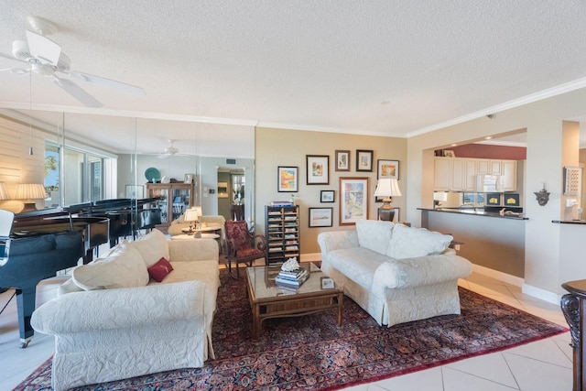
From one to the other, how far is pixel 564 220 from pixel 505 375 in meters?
2.27

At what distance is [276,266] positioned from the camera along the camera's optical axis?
306cm

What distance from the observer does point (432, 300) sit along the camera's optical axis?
2.48m

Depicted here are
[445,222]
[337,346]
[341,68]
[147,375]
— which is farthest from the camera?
[445,222]

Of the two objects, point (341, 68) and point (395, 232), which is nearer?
point (341, 68)

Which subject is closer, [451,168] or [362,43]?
[362,43]

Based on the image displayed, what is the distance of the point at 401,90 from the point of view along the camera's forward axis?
2.97 m

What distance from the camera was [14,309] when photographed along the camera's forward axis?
265 cm

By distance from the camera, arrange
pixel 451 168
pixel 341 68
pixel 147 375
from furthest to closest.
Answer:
pixel 451 168 → pixel 341 68 → pixel 147 375

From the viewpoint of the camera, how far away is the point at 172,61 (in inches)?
92.2

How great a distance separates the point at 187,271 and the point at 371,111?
3370 mm

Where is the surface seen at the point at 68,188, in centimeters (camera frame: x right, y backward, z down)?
(-345, -372, -11)

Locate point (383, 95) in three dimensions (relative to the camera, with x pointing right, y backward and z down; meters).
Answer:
(1.17, -3.14, -1.29)

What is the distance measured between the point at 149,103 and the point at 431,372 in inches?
173

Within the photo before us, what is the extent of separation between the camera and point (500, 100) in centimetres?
328

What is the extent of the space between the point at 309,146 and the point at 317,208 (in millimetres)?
1201

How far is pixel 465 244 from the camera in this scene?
4.15 metres

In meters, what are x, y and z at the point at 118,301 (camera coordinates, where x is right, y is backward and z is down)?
(-1.14, -1.59, 0.70)

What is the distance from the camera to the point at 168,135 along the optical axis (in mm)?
4172

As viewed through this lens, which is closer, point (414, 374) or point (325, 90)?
point (414, 374)

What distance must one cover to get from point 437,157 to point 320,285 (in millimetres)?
4485

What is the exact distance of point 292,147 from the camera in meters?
4.61

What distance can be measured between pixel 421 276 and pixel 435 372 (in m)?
0.73
